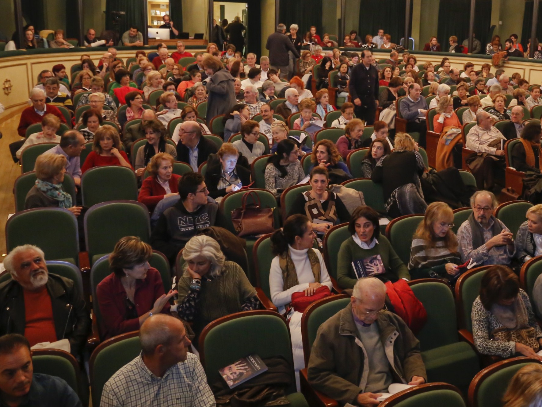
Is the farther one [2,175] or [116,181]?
[2,175]

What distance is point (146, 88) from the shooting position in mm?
8697

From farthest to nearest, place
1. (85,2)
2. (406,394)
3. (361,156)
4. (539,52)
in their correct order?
(85,2), (539,52), (361,156), (406,394)

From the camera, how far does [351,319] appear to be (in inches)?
109

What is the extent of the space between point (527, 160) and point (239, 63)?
4.20 m

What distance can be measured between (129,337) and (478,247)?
7.87ft

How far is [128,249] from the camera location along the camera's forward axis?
9.83ft

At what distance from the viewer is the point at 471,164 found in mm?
6762

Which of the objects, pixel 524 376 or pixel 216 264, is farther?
pixel 216 264

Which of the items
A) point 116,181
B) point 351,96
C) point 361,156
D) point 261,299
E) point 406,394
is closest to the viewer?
point 406,394

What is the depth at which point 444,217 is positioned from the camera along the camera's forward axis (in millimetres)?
3736

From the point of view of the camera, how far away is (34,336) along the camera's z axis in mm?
2904

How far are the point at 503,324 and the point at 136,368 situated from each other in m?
1.91

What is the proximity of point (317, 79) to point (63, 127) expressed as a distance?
20.8 feet

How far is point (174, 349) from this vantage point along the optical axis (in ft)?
7.77

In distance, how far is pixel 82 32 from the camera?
44.0 feet

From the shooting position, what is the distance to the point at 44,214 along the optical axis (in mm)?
3809

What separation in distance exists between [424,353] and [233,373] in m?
1.04

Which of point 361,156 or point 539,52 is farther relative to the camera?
point 539,52

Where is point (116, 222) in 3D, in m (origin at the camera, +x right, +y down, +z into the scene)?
(-1.05, 0.13, 4.00)

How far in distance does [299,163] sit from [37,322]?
2746 millimetres

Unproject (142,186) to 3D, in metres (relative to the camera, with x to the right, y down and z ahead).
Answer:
(-1.00, -0.13, 4.58)

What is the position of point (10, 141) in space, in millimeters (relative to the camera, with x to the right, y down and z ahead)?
(-3917, -937, 8813)
